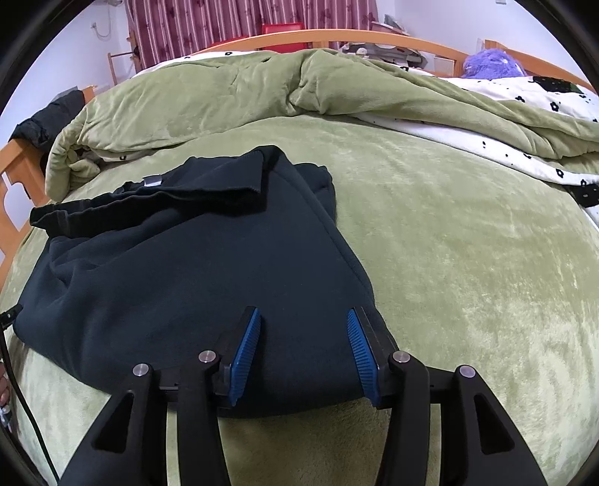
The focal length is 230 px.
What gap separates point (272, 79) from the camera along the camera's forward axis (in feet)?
1.340

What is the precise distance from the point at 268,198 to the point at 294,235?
0.051 metres

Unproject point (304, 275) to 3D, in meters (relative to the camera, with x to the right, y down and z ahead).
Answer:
(0.000, 0.013, 0.149)

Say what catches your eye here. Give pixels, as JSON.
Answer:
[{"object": "neck label", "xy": [152, 181]}]

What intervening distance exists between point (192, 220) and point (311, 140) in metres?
0.256

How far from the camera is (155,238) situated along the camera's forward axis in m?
0.170

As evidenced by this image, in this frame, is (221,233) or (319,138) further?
(319,138)

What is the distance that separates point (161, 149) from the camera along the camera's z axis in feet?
1.475

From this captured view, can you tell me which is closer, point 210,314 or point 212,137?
point 210,314

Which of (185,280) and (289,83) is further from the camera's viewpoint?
(289,83)

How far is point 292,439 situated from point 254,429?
2.3 centimetres

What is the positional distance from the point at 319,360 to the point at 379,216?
150mm

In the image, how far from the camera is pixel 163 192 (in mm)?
183

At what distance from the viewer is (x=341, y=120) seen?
40.8cm

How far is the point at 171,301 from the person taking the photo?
138 mm

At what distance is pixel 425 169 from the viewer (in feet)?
0.880

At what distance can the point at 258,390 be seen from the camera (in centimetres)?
10.6

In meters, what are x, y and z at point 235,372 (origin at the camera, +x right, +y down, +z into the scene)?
(-0.024, 0.041, 0.071)
